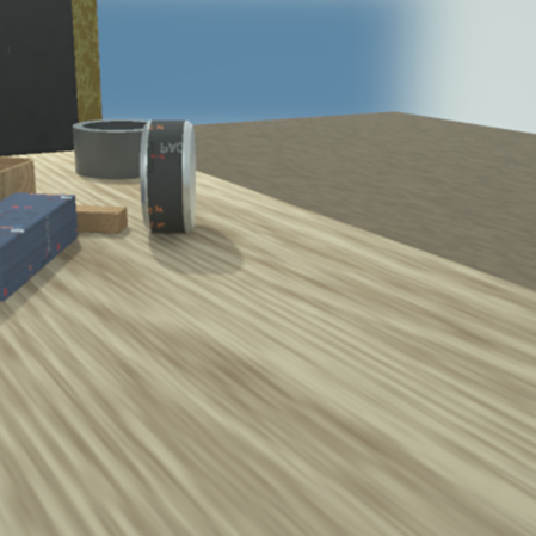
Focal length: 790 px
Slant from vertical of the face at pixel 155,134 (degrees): 58
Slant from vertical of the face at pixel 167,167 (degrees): 20
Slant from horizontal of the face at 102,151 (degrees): 90
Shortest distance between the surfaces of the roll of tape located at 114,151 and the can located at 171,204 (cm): 16.5
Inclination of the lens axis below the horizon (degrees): 18
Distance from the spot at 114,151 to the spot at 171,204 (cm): 25.2
